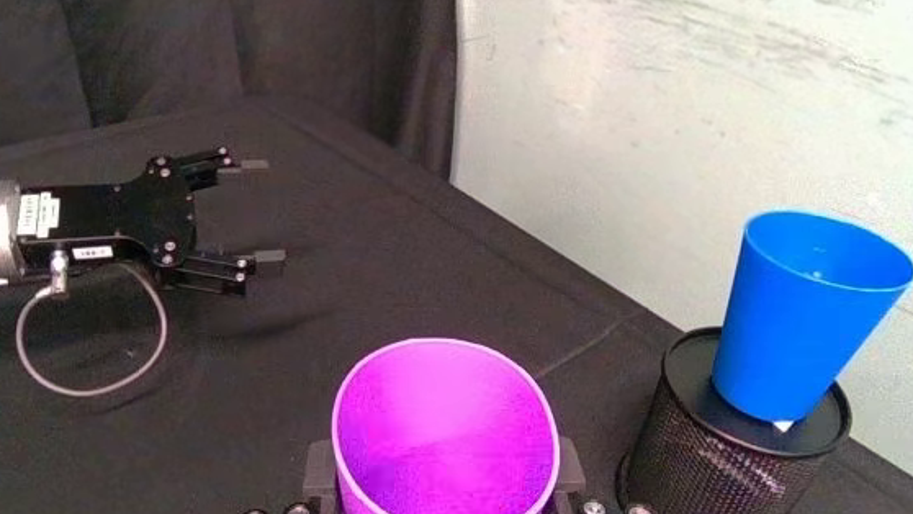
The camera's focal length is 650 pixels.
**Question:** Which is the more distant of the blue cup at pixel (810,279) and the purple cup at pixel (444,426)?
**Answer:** The blue cup

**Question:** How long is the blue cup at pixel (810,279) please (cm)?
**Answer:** Approx. 9.2 cm

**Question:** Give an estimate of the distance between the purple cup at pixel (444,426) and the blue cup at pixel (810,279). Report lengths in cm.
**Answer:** Approx. 16.8 cm

